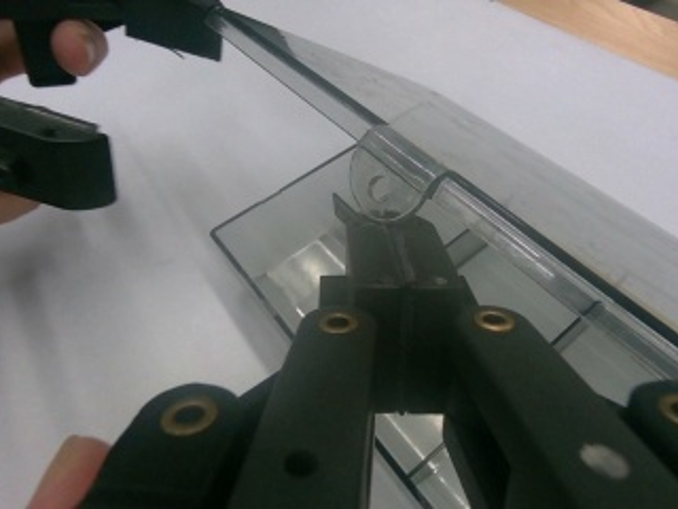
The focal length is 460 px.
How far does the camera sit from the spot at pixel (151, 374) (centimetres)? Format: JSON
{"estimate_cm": 21.0}
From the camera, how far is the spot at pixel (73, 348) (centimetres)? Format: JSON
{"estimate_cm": 22.2}
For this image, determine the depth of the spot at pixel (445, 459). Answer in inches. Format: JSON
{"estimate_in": 6.8}
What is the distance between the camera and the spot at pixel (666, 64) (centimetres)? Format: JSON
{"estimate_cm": 32.8}
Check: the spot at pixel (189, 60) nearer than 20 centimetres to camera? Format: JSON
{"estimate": false}
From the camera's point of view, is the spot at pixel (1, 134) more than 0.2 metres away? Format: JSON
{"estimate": false}
